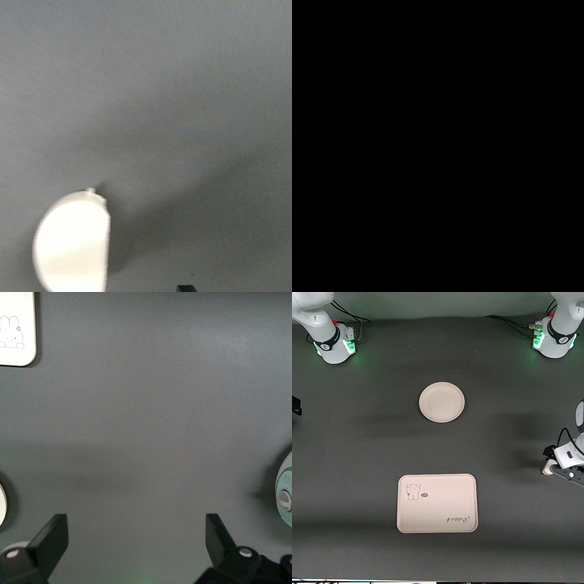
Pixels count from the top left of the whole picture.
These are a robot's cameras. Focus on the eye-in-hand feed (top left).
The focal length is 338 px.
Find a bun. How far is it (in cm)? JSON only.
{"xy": [72, 247], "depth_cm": 20.6}
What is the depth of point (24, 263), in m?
0.237
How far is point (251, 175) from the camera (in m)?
0.232
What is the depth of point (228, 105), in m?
0.223
